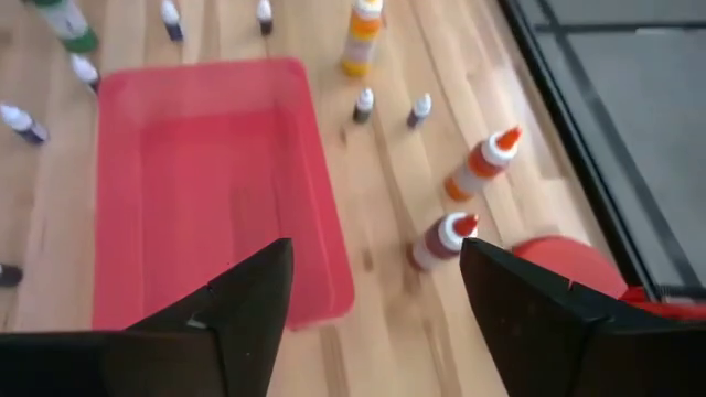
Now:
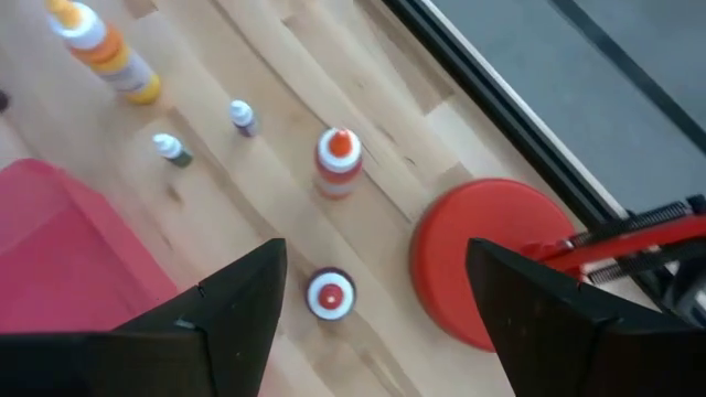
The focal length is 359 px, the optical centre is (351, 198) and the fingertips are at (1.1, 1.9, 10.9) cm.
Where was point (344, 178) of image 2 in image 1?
[489, 171]
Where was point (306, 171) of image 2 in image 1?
[440, 173]
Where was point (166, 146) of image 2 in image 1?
[367, 98]
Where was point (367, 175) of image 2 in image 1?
[484, 198]
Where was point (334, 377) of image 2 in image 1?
[396, 327]
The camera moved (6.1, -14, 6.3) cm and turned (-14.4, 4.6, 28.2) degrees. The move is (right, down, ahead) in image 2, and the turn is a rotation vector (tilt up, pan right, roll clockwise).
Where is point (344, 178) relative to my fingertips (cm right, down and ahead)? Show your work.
In image 1: (489, 171)
Lens distortion: small
Corrected for the turn = (489, 171) rotated by (14.4, -4.6, -28.2) degrees = (414, 22)
Shift in y = 22 - 178 = -156 px
Pixels from centre = 22 - 198 = -176 px
Depth = (focal length * move down - pixels from centre * move ahead) / shift = (359 * (-14) - (-176) * 6.3) / (-156) = (-5026 - (-1108.8)) / (-156) = -3917.2 / (-156) = 25.1 cm
Right of the camera = (x - centre x) * depth / focal length = (344 - 351) * 25.1 / 359 = -0.5 cm
Down from the camera = (y - centre y) * depth / focal length = (178 - 198) * 25.1 / 359 = -1.4 cm
From the fingertips = (right, down, depth) - fingertips = (-0.5, -1.4, 25.1) - (1.1, 1.9, 10.9) = (-1.6, -3.3, 14.2) cm
If I closed now, would that point be between the fingertips? no
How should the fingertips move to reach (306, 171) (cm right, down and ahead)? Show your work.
In image 1: (440, 173)
Lens distortion: small
Corrected for the turn = (440, 173) rotated by (14.4, -4.6, -28.2) degrees = (370, 48)
Shift in y = 48 - 171 = -123 px
Pixels from centre = 48 - 198 = -150 px
Depth = (focal length * move down - pixels from centre * move ahead) / shift = (359 * (-14) - (-150) * 6.3) / (-123) = (-5026 - (-945)) / (-123) = -4081 / (-123) = 33.2 cm
Right of the camera = (x - centre x) * depth / focal length = (306 - 351) * 33.2 / 359 = -4.2 cm
Down from the camera = (y - centre y) * depth / focal length = (171 - 198) * 33.2 / 359 = -2.5 cm
From the fingertips = (right, down, depth) - fingertips = (-4.2, -2.5, 33.2) - (1.1, 1.9, 10.9) = (-5.3, -4.4, 22.3) cm
If I closed now, would that point be between the fingertips? no
